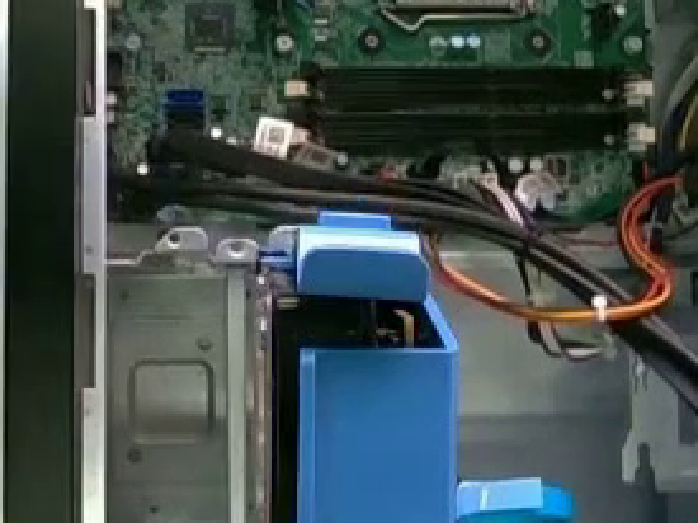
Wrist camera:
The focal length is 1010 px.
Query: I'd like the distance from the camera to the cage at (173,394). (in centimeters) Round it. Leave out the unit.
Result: 44
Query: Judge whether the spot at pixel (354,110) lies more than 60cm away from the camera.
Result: no
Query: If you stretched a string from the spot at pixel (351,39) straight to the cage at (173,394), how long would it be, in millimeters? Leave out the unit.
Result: 175
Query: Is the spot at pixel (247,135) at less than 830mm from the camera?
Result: yes
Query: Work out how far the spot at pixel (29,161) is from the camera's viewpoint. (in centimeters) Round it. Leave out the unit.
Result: 27
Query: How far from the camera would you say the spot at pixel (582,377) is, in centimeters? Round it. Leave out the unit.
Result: 46
